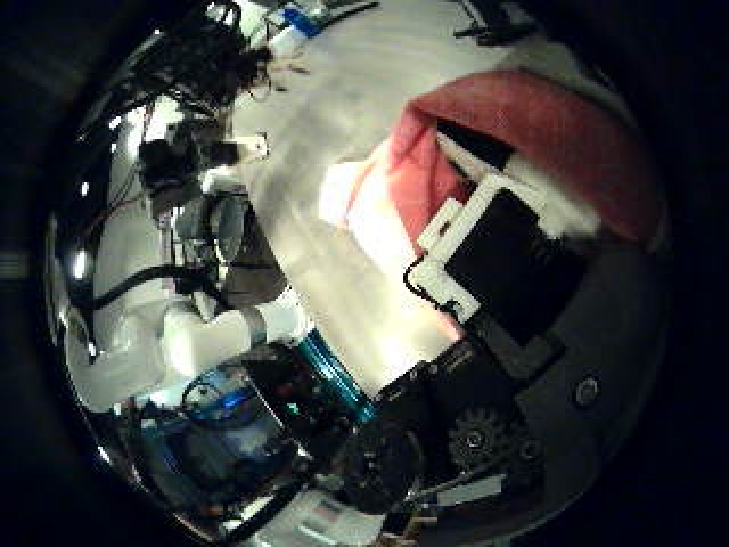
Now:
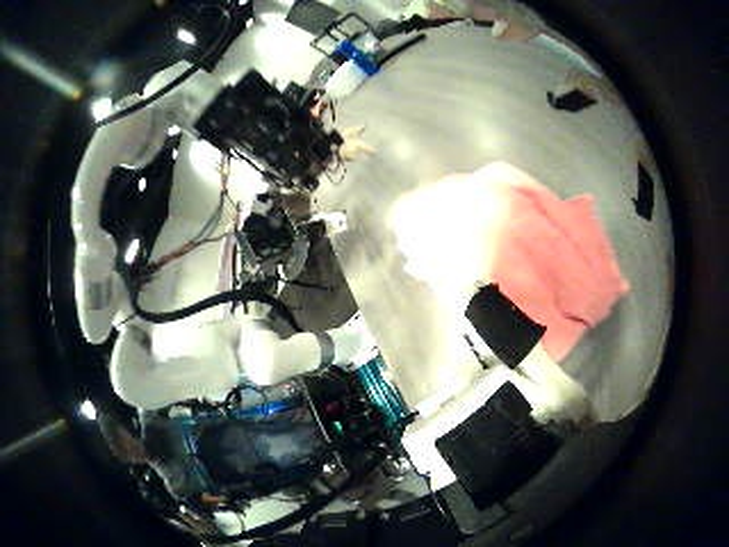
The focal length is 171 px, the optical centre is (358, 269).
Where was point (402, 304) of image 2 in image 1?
[326, 262]
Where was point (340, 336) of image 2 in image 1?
[271, 310]
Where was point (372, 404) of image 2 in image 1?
[322, 379]
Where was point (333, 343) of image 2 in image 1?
[264, 318]
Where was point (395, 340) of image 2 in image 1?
[324, 305]
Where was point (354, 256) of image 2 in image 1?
[275, 217]
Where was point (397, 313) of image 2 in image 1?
[323, 273]
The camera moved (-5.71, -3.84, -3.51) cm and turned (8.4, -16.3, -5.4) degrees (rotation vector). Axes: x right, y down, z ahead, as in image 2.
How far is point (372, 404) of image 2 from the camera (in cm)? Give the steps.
Same point in image 1: (322, 379)
Lens distortion: too large to triangulate
Estimated depth: about 42.9 cm
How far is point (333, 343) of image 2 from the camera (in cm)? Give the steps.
Same point in image 1: (264, 318)
Lens distortion: too large to triangulate
Estimated depth: about 40.5 cm
